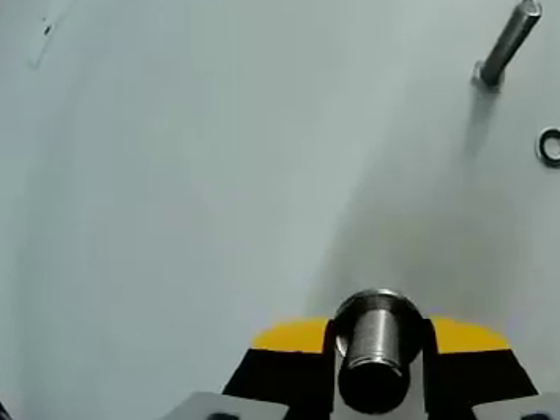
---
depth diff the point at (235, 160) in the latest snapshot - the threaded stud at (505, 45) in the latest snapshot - 73 millimeters
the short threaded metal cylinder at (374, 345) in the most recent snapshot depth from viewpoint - 88 millimeters
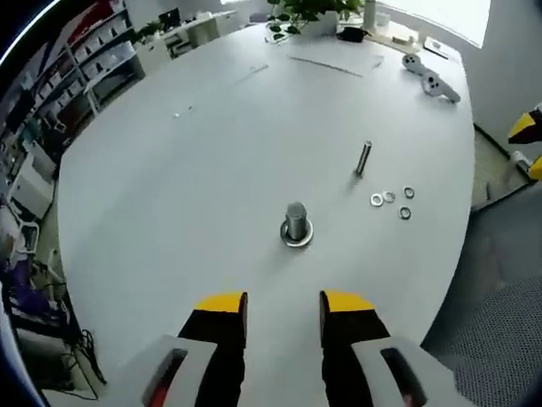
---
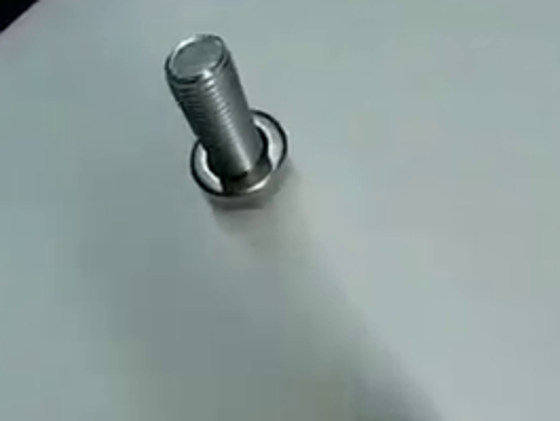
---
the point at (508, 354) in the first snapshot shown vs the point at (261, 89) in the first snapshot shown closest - the point at (508, 354) in the first snapshot shown
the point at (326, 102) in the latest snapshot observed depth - 185 millimeters
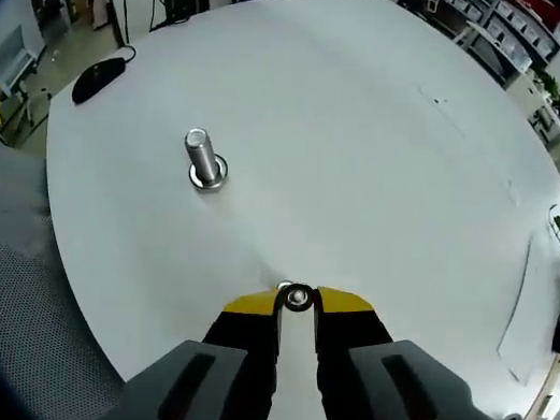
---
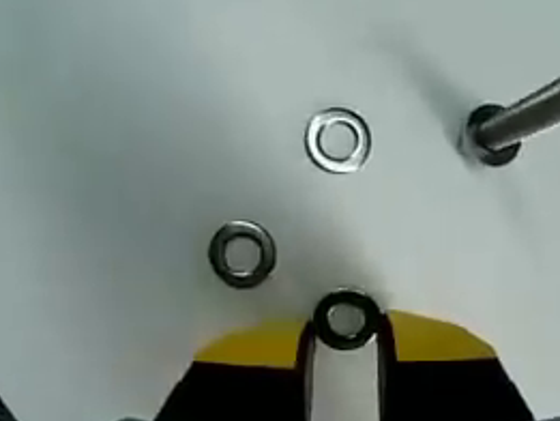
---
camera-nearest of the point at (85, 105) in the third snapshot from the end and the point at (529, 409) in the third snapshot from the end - the point at (529, 409) in the third snapshot from the end
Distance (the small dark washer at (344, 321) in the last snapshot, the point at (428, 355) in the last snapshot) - 43 millimeters
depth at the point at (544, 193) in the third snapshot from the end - 149 millimeters
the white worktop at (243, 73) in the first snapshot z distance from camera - 167 millimeters
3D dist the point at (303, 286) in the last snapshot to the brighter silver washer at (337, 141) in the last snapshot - 44 millimeters
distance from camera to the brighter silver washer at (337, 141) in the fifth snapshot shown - 131 millimeters
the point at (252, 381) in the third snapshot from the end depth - 142 millimeters
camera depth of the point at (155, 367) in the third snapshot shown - 152 millimeters
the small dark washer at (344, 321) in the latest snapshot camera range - 130 millimeters
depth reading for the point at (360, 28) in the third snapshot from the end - 203 millimeters
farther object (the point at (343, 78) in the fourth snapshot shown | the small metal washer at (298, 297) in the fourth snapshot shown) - the point at (343, 78) in the fourth snapshot shown
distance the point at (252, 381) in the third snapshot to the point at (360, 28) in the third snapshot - 163 millimeters
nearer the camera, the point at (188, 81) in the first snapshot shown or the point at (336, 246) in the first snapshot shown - the point at (336, 246) in the first snapshot shown
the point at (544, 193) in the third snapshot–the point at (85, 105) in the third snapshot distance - 222 millimeters
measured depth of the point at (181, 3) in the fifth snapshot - 134 millimeters
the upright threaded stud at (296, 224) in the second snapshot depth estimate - 188 millimeters
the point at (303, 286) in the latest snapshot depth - 131 millimeters
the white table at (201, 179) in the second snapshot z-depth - 302 millimeters
